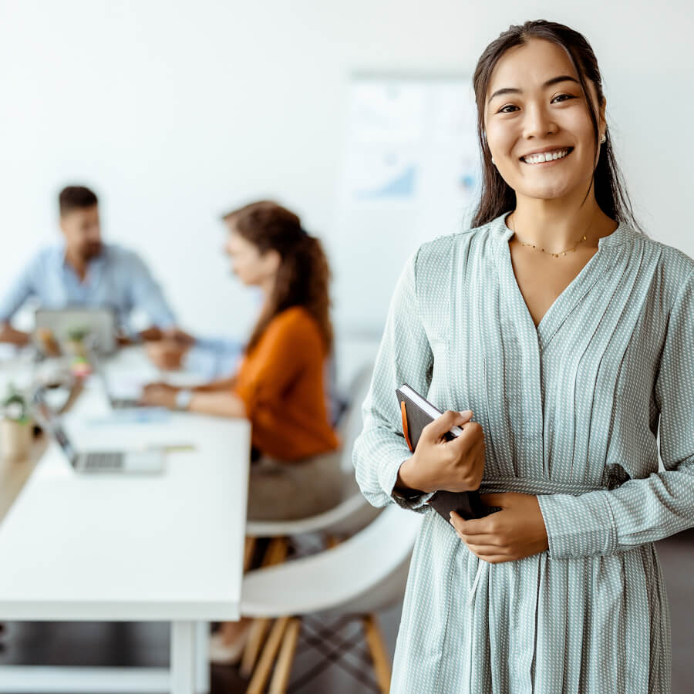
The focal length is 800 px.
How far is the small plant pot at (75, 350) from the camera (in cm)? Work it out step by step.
Endpoints: (65, 351), (88, 351)
Physical size ~ 9.5 cm
Size in the image = 88 - 65 = 23 px
Depth = focal length * physical size / size in the image = 800 * 9.5 / 23 = 330.4 cm
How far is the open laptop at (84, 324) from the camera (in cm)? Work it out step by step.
Endpoints: (35, 329), (116, 329)
Physical size ~ 34.5 cm
Size in the image = 116 - 35 = 81 px
Depth = focal length * physical size / size in the image = 800 * 34.5 / 81 = 340.7 cm
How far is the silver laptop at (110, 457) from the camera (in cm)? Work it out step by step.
Endpoints: (31, 407), (162, 472)
Physical size ~ 38.8 cm
Size in the image = sqrt((162 - 31)**2 + (472 - 407)**2) = 146 px
Depth = focal length * physical size / size in the image = 800 * 38.8 / 146 = 212.6 cm
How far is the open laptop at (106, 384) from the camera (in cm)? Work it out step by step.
Endpoints: (89, 352), (141, 407)
Physical size ~ 26.2 cm
Size in the image = sqrt((141 - 89)**2 + (407 - 352)**2) = 76 px
Depth = focal length * physical size / size in the image = 800 * 26.2 / 76 = 275.8 cm
